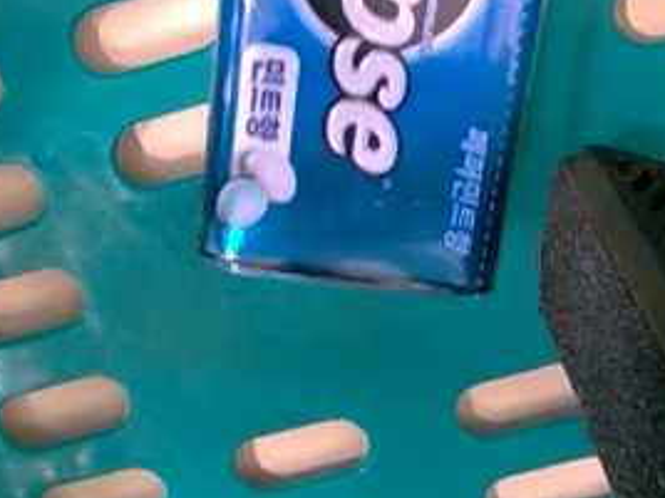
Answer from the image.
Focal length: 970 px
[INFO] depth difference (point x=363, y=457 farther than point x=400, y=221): 1.7 inches
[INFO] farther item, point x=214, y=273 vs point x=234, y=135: Point x=214, y=273
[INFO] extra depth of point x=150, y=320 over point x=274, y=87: 1.6 inches
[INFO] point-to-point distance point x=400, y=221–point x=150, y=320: 2.1 inches
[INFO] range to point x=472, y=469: 6.6 inches
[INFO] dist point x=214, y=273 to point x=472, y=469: 2.1 inches
